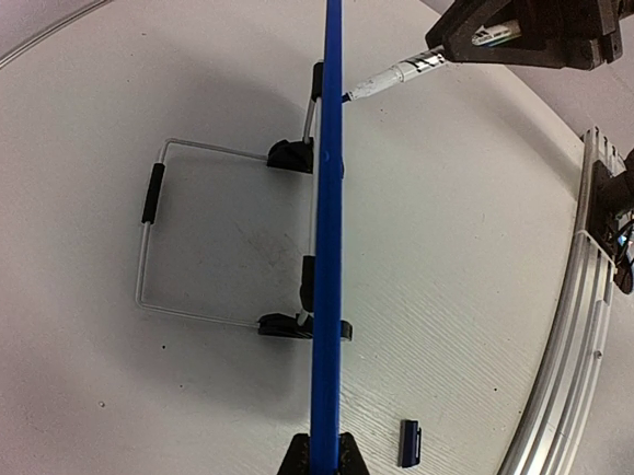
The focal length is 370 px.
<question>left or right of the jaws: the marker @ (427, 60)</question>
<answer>Right.</answer>
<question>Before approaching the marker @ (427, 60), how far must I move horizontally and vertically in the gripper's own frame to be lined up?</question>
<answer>5.0 centimeters right; 10.5 centimeters up.</answer>
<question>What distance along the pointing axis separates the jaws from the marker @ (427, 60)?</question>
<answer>13.0 centimeters.</answer>
